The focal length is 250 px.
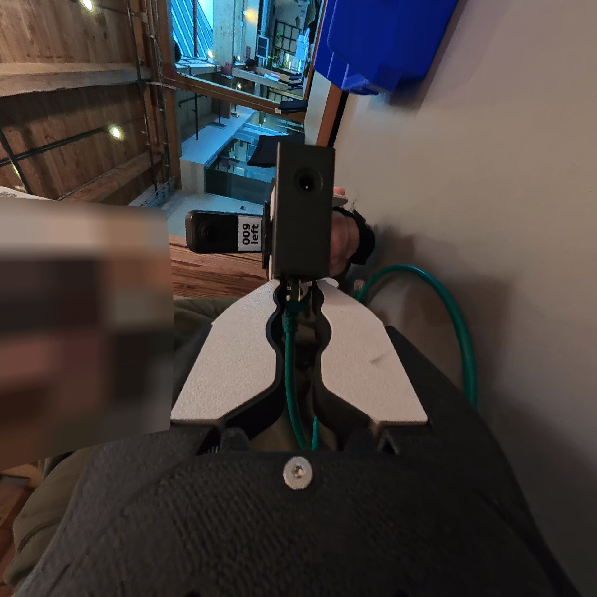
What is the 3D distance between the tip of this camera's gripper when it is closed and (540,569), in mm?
123

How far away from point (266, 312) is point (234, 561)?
7.2cm

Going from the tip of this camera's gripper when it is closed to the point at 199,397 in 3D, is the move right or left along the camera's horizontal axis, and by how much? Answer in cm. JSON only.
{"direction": "left", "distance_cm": 2.7}

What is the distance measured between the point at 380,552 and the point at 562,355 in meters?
0.11

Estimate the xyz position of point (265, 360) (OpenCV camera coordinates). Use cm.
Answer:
(-1.0, 2.0, 8.0)

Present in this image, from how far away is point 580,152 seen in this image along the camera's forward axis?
0.11m

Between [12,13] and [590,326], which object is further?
[12,13]

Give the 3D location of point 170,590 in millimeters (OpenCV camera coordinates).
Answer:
(-19, 43, 37)

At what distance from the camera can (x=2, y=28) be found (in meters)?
2.22

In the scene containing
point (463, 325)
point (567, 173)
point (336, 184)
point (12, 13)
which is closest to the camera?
point (567, 173)

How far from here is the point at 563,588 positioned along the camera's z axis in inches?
1.58

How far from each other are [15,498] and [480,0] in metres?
4.83

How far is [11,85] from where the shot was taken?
2.12 metres

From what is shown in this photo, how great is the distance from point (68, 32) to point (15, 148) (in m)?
1.55

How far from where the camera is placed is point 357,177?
40.8 centimetres

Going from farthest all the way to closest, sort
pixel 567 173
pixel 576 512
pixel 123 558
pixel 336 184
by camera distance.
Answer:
pixel 336 184 → pixel 567 173 → pixel 576 512 → pixel 123 558

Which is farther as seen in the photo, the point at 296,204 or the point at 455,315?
the point at 455,315

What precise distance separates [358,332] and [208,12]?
24.410ft

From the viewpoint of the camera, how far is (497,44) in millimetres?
163

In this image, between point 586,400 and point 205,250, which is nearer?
point 586,400

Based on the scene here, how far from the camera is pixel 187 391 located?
70 mm

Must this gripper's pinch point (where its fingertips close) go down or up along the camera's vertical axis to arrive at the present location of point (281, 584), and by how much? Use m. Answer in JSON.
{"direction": "down", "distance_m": 0.051}

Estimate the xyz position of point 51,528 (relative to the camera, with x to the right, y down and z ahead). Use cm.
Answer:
(-24.8, 23.1, 25.1)

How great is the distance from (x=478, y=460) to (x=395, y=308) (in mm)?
179

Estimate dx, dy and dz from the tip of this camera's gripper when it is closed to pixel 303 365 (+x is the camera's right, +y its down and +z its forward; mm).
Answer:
(9, 123, 287)

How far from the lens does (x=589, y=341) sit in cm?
9.3

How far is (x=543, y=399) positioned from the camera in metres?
0.10
